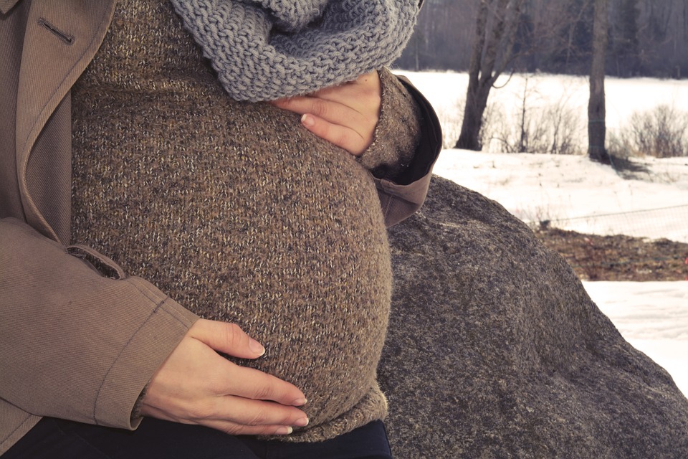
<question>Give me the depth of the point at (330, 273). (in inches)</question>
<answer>Around 37.4 in.</answer>
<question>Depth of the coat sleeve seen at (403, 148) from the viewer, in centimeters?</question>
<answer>Estimated at 112.3 cm.</answer>
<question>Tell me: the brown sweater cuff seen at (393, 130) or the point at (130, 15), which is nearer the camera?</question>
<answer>The point at (130, 15) is nearer.</answer>
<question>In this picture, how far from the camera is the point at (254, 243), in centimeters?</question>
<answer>About 92.3 cm from the camera.</answer>
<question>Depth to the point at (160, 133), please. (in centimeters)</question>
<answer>Close to 93.7 cm.</answer>
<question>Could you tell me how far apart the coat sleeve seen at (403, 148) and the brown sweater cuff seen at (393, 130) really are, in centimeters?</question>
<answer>I get 3.9 cm.</answer>
